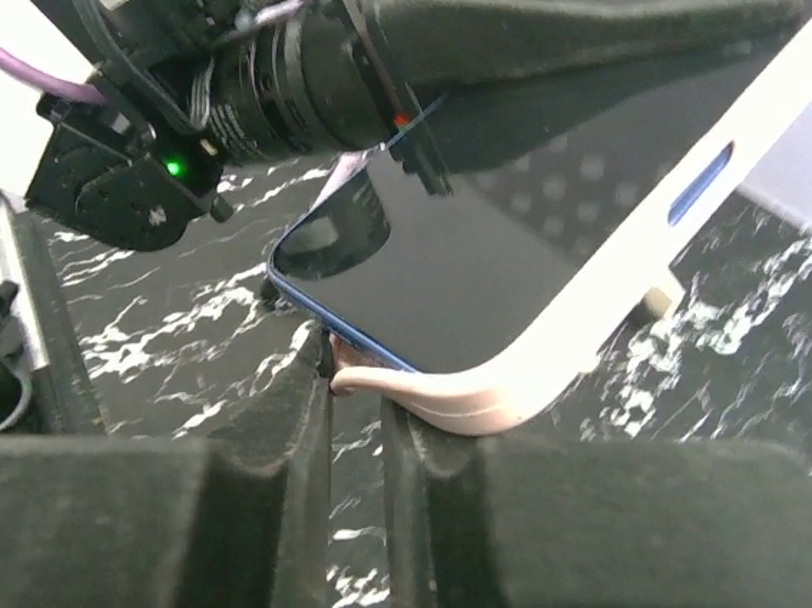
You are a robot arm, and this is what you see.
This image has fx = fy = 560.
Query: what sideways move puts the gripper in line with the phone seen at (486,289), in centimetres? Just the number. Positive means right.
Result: +2.0
